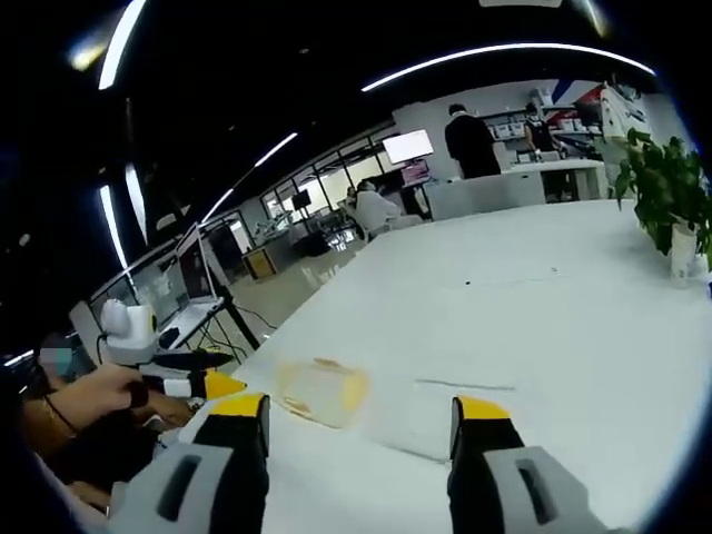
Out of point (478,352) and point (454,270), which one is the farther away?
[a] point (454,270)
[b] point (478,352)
a
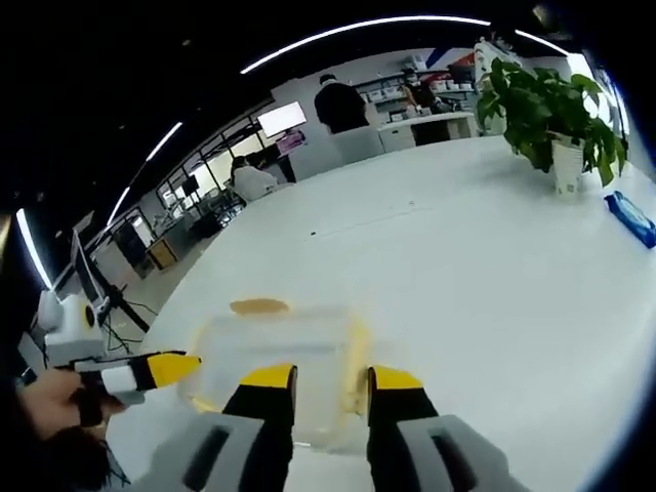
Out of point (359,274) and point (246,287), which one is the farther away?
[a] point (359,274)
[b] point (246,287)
b
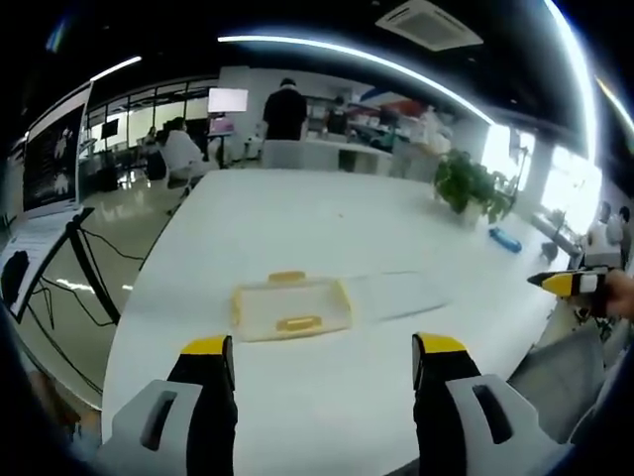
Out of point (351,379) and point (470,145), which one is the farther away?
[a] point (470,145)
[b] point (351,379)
a
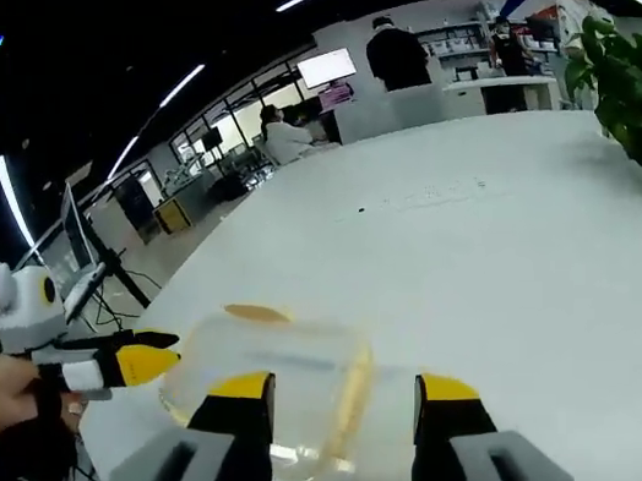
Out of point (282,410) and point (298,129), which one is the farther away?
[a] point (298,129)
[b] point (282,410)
a
